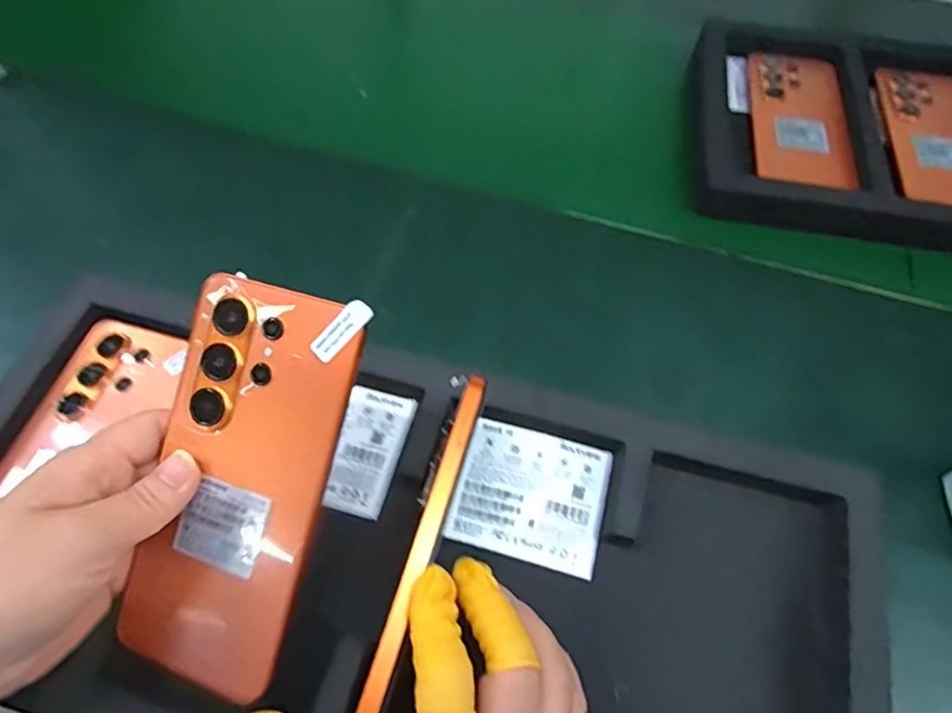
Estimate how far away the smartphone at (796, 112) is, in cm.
47.5
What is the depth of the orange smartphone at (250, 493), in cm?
24.4
